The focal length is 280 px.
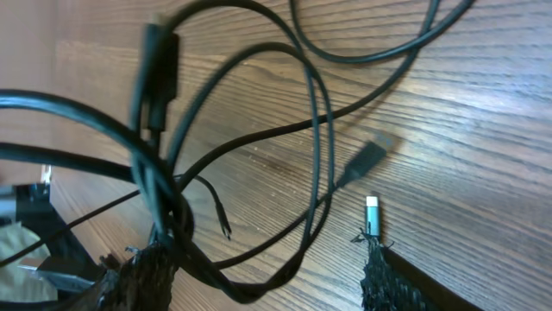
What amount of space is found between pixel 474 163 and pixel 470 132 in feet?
0.063

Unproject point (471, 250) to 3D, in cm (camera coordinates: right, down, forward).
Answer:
(12.3, 6.0, 17.1)

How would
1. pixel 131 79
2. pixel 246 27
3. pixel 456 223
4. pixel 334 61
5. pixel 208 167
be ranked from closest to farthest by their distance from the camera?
1. pixel 456 223
2. pixel 334 61
3. pixel 246 27
4. pixel 208 167
5. pixel 131 79

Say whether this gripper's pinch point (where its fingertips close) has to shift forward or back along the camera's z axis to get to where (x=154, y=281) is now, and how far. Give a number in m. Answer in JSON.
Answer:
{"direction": "back", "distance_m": 0.017}

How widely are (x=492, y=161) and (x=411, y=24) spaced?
101 mm

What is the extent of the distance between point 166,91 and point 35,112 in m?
0.830

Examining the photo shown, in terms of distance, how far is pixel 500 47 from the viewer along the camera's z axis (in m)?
0.159

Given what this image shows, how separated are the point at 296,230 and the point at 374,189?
3.27 inches

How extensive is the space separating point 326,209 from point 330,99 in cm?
9.0

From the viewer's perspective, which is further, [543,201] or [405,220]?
[405,220]

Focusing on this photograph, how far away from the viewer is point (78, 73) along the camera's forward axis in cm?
59.2

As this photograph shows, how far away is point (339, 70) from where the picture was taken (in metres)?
0.222

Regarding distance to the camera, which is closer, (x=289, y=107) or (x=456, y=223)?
(x=456, y=223)

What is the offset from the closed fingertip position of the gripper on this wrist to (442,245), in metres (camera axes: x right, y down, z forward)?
(0.111, 0.025, 0.086)

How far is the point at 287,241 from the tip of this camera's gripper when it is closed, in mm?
171

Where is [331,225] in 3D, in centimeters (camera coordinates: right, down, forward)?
(4.8, 5.8, 23.1)

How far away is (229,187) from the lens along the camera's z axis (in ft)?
1.004

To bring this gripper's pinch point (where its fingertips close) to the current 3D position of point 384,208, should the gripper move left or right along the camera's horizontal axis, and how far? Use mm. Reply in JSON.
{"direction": "right", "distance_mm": 81}

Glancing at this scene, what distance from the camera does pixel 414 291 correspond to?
2.58 inches

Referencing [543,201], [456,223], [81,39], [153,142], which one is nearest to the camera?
[153,142]

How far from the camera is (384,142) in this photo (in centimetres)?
20.2

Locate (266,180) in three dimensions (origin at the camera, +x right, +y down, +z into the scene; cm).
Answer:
(-0.7, 2.5, 27.3)

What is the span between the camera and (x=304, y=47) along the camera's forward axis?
0.790 feet

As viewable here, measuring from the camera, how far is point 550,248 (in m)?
0.150

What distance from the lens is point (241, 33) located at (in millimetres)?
288

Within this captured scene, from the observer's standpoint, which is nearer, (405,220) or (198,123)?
(405,220)
